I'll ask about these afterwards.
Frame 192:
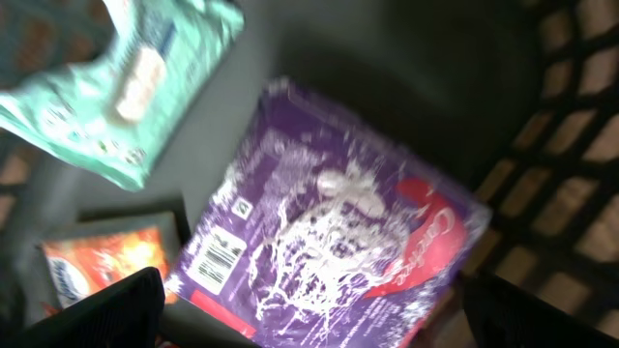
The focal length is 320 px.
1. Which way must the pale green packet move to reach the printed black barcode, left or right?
right
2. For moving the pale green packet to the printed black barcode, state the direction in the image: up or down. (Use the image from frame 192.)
down
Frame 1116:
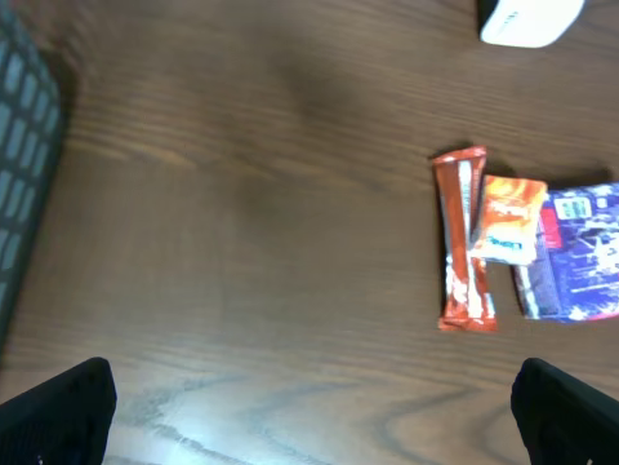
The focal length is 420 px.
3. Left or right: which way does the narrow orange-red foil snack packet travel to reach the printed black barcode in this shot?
right
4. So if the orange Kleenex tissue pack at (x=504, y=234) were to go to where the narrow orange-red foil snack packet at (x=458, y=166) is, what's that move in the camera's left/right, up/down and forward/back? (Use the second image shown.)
2.3 cm left, then 6.6 cm up, then 4.8 cm forward
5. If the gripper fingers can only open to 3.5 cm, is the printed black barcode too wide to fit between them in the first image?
no
